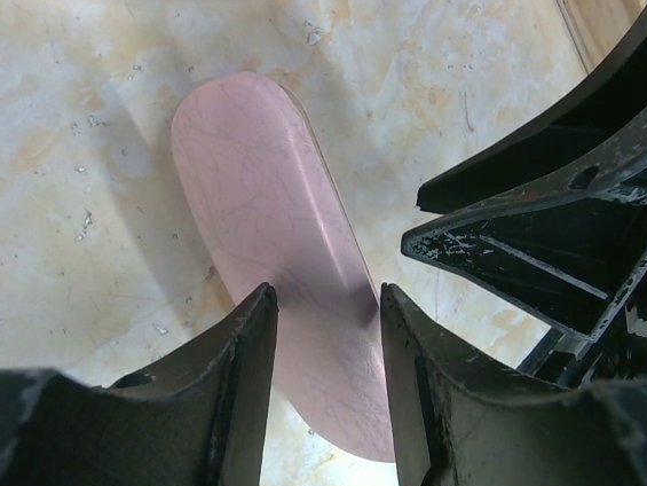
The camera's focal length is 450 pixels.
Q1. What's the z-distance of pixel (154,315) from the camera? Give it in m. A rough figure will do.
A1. Looks like 0.19 m.

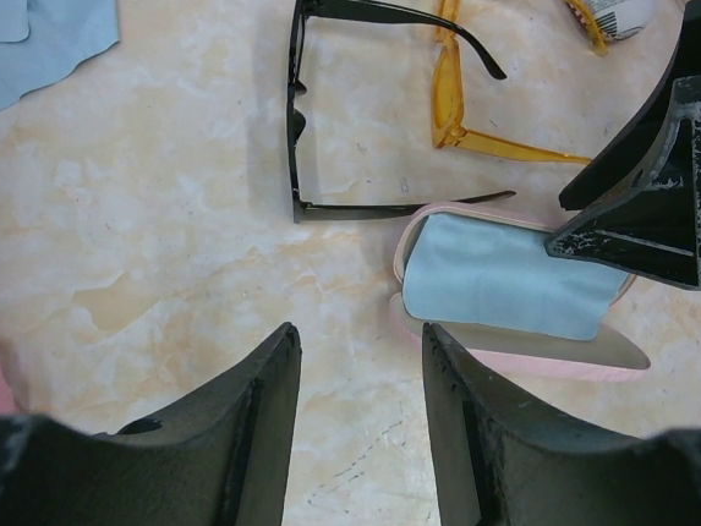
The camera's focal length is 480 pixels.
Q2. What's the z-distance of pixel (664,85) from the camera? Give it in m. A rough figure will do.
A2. Looks like 0.22 m.

